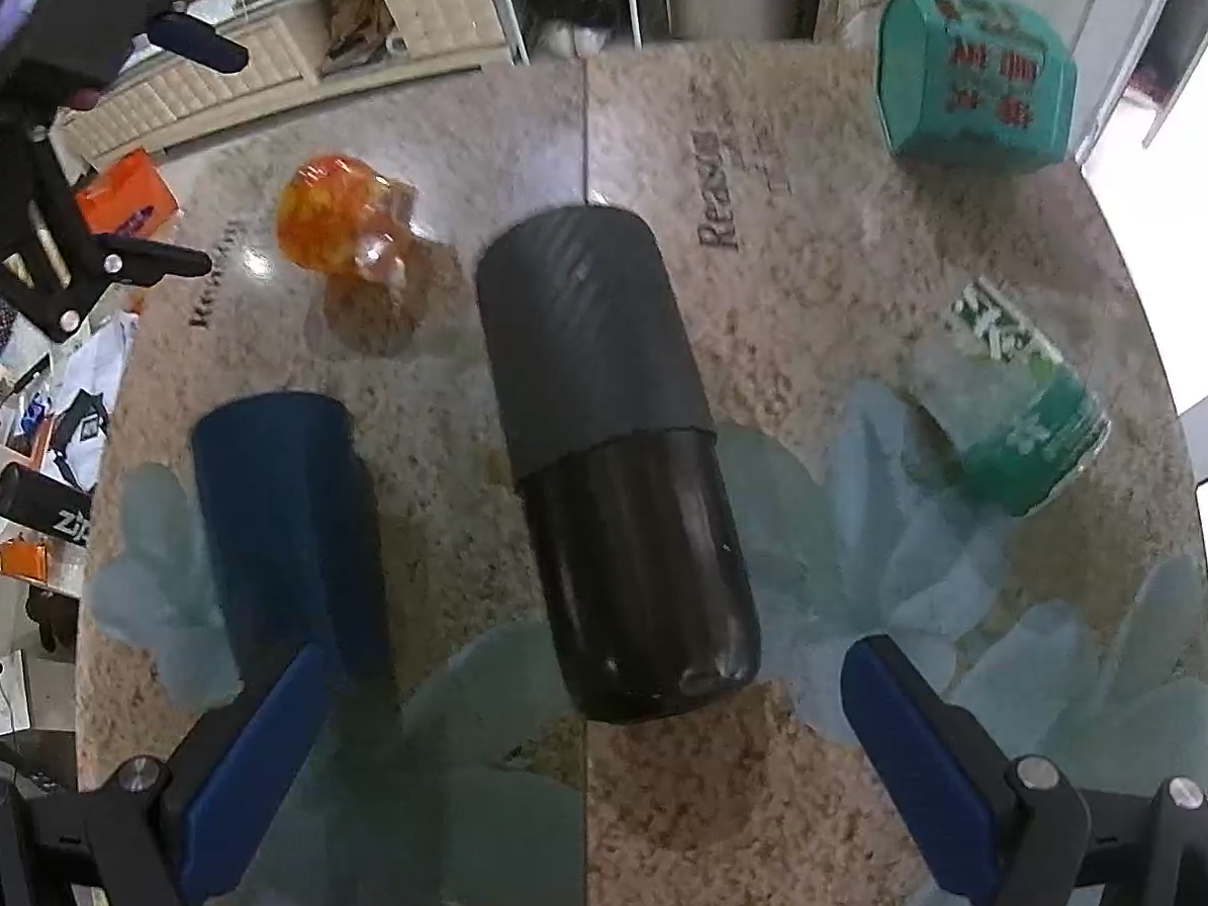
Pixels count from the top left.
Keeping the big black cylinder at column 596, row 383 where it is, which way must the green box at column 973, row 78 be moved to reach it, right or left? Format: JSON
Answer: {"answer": "left"}
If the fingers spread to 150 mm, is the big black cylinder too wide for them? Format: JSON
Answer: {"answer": false}
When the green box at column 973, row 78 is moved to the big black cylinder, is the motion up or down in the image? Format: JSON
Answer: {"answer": "down"}
